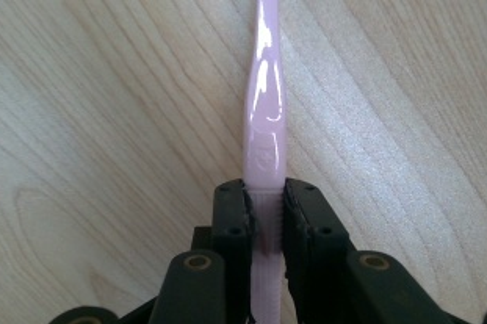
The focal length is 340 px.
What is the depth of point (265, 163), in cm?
9.4
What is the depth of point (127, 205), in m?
0.127
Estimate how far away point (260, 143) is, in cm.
9.3
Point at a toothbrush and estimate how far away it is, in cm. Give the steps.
Position in the image: (265, 94)
Edge pixels: (246, 187), (282, 187)
Size in pixels = 282 - 246 = 36 px
Physical size ≈ 1.0 cm
Depth = focal length × physical size / size in pixels = 340 × 1.0 / 36 = 9.4 cm
